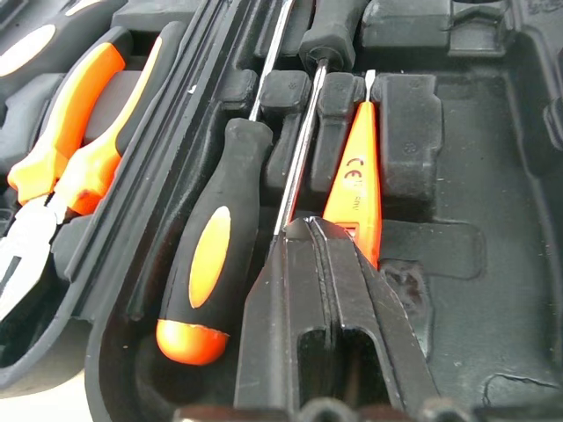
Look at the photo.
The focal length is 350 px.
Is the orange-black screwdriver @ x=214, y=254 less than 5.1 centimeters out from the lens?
nope
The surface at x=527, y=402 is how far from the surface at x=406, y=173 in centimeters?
6.9
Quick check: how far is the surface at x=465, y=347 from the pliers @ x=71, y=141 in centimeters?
15.9
